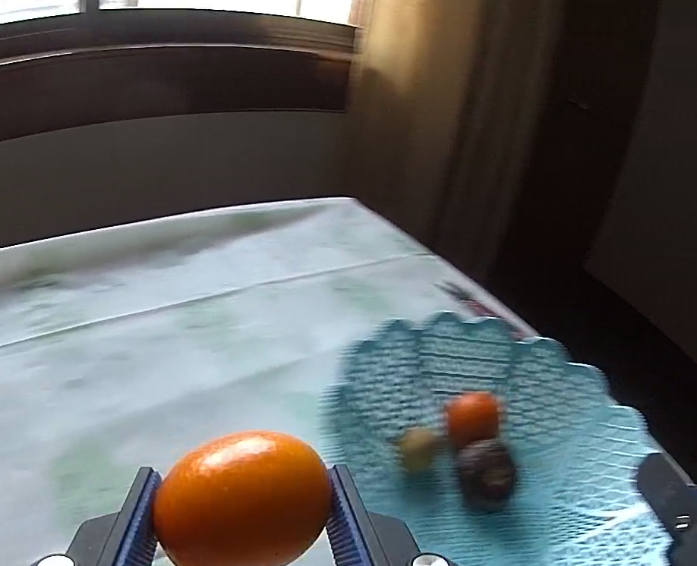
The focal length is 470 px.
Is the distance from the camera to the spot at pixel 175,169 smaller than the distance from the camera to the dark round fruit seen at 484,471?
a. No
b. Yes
a
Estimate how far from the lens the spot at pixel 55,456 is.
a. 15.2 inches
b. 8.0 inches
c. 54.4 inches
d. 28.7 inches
b
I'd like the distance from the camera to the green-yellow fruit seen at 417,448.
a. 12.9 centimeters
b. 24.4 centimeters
b
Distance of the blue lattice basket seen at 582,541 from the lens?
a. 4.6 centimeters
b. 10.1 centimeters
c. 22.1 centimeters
c
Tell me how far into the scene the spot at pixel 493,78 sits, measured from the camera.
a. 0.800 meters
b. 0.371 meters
a
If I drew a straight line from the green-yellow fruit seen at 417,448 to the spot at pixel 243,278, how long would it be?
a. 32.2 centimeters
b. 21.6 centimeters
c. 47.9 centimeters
b
